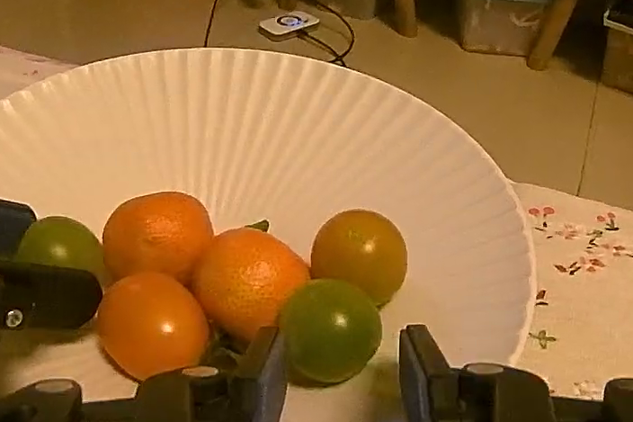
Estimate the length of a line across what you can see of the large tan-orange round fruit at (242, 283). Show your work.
Actual size: about 3.0 cm
Edges: (213, 321), (276, 239)
Size in pixels = sqrt((276 - 213)^2 + (321 - 239)^2) = 103 px
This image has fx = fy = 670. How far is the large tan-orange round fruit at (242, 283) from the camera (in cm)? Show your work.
Distance from the camera = focal length * actual size / size in pixels = 670 * 3.0 / 103 = 19.5 cm
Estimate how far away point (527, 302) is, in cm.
17.8
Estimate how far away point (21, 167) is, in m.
0.233
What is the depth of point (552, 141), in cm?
89.4
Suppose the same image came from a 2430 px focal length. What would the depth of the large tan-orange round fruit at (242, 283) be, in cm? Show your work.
Distance from the camera = focal length * actual size / size in pixels = 2430 * 3.0 / 103 = 70.8 cm
